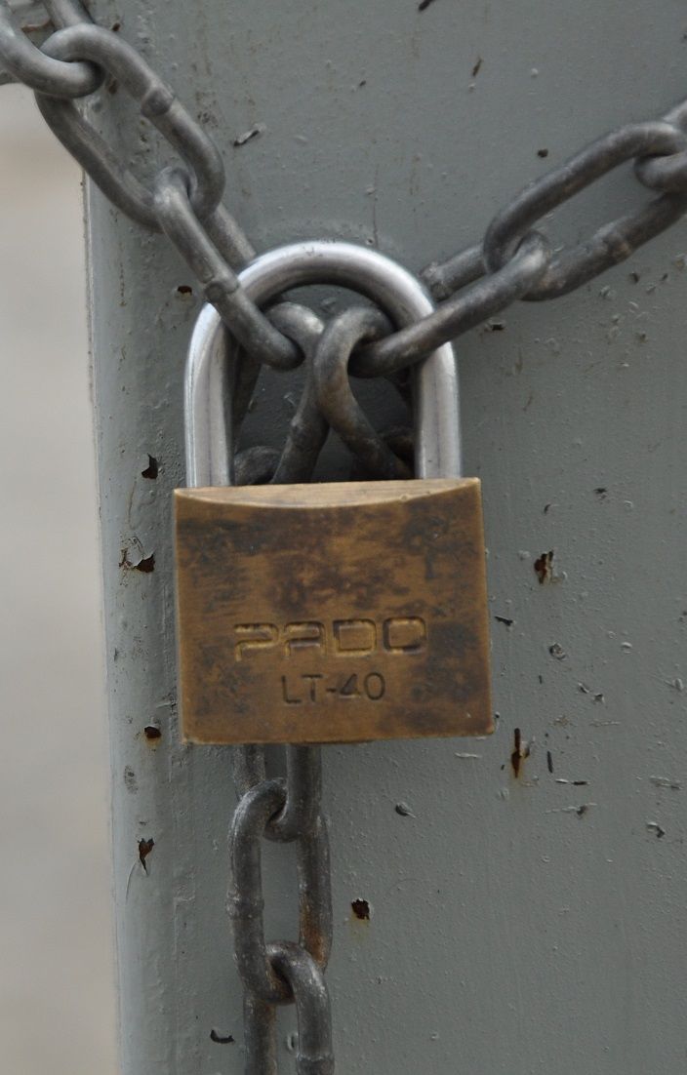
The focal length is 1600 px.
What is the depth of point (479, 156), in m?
0.224
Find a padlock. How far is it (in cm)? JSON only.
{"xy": [330, 556], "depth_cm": 20.5}
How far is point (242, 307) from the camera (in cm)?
20.4
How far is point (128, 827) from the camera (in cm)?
24.1
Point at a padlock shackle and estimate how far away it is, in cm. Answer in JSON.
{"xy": [300, 274], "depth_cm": 21.0}
